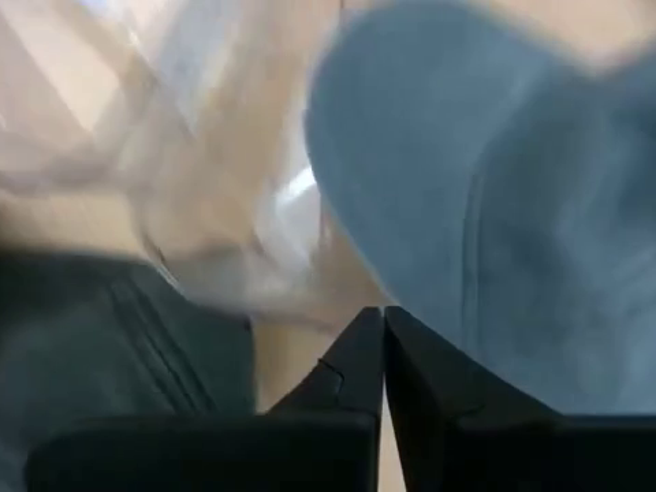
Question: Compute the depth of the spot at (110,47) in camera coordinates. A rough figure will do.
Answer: about 24 cm

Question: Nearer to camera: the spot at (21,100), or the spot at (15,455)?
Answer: the spot at (15,455)

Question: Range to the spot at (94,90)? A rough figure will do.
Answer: about 23 cm

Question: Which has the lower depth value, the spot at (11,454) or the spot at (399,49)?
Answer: the spot at (11,454)

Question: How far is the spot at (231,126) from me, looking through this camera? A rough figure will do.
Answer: about 23 cm

